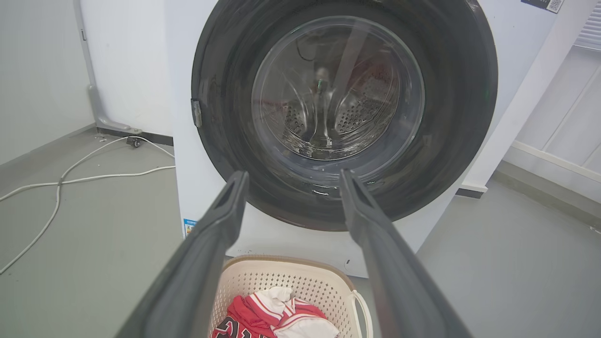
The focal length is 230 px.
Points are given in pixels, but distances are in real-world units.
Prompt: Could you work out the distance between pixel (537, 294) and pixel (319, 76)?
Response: Around 100.1 cm

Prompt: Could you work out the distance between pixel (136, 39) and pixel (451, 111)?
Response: Around 113.9 cm

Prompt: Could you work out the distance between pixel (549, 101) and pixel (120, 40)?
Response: Around 229.3 cm

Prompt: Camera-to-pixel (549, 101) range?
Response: Around 131.7 cm

